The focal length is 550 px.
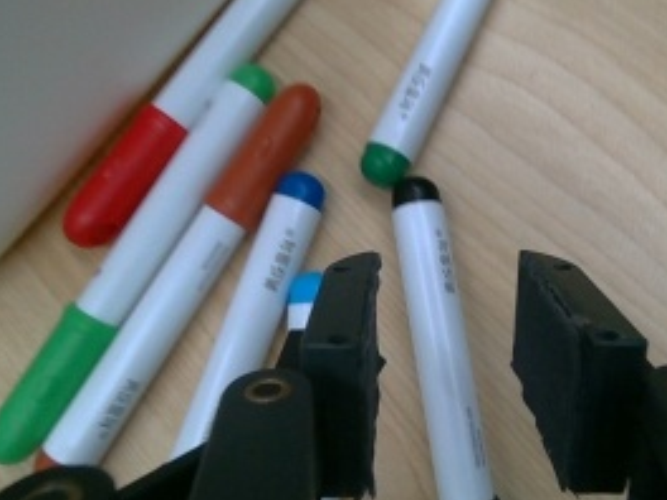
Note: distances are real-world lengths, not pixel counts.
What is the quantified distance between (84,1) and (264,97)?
52mm

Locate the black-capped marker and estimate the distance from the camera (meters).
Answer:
(443, 334), 0.143 meters

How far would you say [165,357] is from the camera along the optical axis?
16.7 centimetres

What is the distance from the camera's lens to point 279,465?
58 mm

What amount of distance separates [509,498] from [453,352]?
4.5 cm

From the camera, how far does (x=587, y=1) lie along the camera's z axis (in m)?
0.170

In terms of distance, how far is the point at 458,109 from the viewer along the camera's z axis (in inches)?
6.72

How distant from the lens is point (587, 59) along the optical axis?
0.166 metres

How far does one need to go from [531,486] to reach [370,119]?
0.119m

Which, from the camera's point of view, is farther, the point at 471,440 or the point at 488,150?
the point at 488,150

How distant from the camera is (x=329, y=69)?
7.17 inches

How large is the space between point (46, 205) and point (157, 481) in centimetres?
13.6

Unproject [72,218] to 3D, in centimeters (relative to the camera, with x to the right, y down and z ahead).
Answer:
(-7.6, -0.9, 17.1)

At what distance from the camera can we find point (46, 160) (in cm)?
16.4

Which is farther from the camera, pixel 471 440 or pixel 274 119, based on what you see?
pixel 274 119

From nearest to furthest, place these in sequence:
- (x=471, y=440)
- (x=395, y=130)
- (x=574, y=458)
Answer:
(x=574, y=458) < (x=471, y=440) < (x=395, y=130)

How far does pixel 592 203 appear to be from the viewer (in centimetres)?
15.7

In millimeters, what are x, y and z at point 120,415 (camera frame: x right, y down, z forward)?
(-59, 46, 161)
